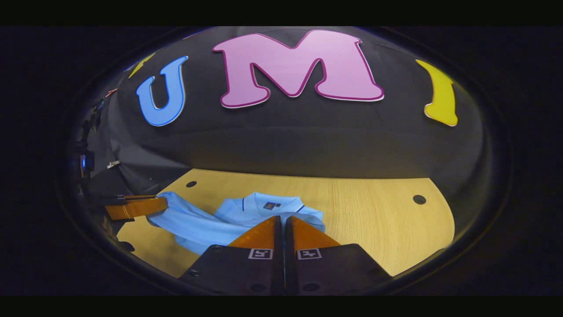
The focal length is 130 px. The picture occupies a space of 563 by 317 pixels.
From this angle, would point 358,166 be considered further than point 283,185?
No

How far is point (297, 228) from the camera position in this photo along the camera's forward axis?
4.39 inches

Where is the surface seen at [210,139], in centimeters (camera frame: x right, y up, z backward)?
(-25.8, 12.2, -42.0)

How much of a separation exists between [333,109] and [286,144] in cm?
17.5

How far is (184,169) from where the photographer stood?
2.131ft

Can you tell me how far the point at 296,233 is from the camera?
0.331 feet

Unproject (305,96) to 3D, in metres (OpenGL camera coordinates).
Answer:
(0.054, 0.182, -0.249)

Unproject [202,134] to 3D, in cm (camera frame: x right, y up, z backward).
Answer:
(-28.6, 14.4, -40.2)

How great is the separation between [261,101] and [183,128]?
1.181ft

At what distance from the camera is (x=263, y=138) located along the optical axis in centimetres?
37.7

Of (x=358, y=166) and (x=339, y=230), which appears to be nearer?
(x=339, y=230)

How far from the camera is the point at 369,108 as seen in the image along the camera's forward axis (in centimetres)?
22.4

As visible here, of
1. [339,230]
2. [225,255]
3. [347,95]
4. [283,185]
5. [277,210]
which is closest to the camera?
[225,255]

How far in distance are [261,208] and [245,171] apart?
220mm

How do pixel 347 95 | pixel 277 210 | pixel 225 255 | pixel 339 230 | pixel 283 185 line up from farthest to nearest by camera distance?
pixel 283 185 → pixel 277 210 → pixel 339 230 → pixel 347 95 → pixel 225 255

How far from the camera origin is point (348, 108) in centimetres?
24.6

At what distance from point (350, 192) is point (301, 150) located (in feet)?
0.747

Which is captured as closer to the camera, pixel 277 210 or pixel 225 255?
pixel 225 255

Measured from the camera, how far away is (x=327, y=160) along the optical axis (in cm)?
40.0

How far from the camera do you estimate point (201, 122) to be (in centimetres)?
35.7

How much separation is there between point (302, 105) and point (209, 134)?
0.330 m

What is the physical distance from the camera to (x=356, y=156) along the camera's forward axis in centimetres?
35.5

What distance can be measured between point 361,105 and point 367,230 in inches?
13.72
